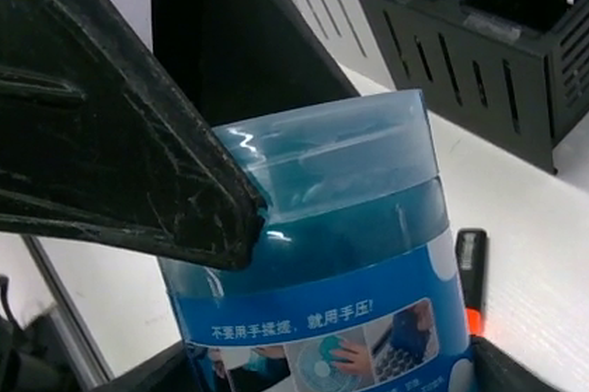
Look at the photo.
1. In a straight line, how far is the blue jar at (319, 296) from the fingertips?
about 2.2 inches
